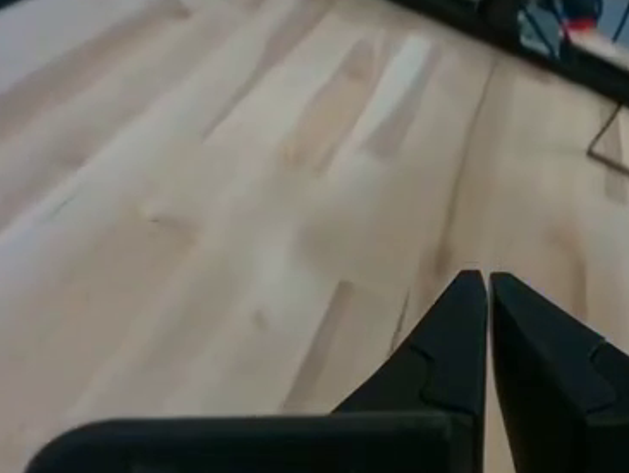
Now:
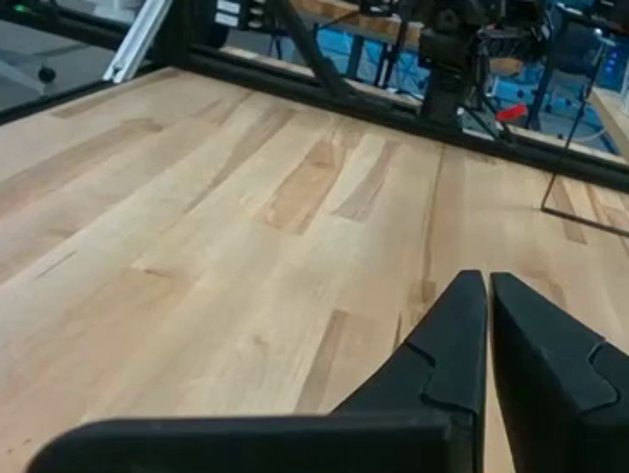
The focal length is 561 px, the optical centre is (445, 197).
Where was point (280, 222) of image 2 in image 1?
[301, 158]
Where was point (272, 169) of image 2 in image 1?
[302, 80]
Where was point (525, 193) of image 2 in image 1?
[573, 130]
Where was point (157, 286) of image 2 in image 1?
[163, 238]
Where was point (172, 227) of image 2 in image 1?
[186, 160]
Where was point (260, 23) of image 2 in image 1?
out of view
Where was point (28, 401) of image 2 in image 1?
[26, 378]
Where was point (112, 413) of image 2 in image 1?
[106, 398]
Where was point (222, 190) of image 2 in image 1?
[245, 108]
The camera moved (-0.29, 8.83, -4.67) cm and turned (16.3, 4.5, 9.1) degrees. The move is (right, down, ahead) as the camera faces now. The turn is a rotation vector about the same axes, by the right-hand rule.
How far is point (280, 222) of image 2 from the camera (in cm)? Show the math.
Same point in image 1: (301, 158)
Lens distortion: small
Without the rotation = (301, 158) rotated by (-16.3, -4.5, -9.1) degrees = (257, 349)
Disparity in y = 349 − 222 = 127 px
Pixels from centre = 349 − 197 = 152 px
Depth = (focal length × move down − pixels from centre × move ahead) ÷ disparity = (561 × 8.83 − 152 × (-4.67)) ÷ 127 = (4953.63 − (-709.84)) ÷ 127 = 5663.47 ÷ 127 = 44.6 cm
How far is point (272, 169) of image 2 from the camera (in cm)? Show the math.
Same point in image 1: (302, 80)
Lens distortion: small
Without the rotation = (302, 80) rotated by (-16.3, -4.5, -9.1) degrees = (252, 268)
Disparity in y = 268 − 169 = 99 px
Pixels from centre = 268 − 197 = 71 px
Depth = (focal length × move down − pixels from centre × move ahead) ÷ disparity = (561 × 8.83 − 71 × (-4.67)) ÷ 99 = (4953.63 − (-331.57)) ÷ 99 = 5285.2 ÷ 99 = 53.4 cm
